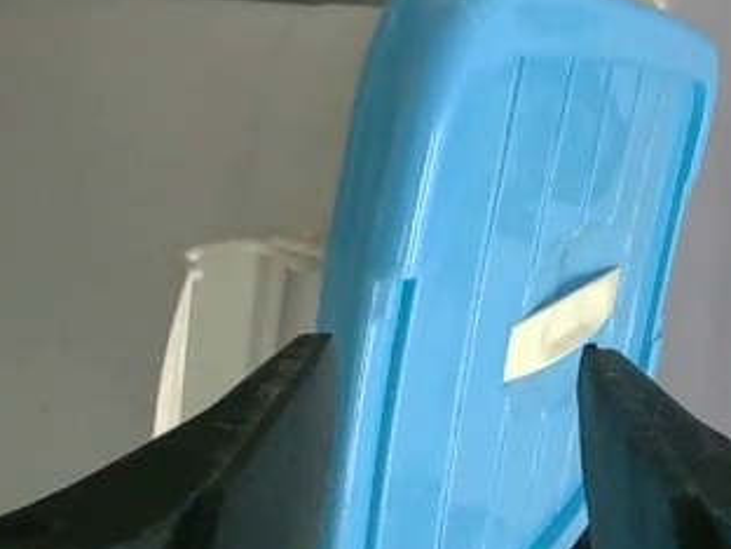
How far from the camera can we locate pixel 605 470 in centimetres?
11.6

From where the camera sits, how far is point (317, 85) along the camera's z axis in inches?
8.82

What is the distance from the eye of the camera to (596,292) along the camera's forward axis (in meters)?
0.369

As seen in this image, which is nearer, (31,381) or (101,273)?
(101,273)

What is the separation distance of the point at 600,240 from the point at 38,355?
20.8 centimetres

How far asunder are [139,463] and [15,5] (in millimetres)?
245

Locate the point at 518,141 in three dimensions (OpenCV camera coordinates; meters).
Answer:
(0.043, -0.037, 0.251)

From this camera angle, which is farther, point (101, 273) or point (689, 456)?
point (101, 273)

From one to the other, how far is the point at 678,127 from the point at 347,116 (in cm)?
26.5

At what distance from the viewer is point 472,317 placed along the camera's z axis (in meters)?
0.256

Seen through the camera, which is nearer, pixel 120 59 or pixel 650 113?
pixel 120 59

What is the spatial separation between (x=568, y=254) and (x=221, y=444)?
244 millimetres

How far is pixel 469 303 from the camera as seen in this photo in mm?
251

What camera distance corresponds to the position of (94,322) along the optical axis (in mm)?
276

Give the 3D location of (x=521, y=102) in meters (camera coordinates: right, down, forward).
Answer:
(0.042, -0.046, 0.244)

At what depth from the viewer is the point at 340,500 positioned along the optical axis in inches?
8.50

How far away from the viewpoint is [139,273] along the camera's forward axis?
0.861 feet
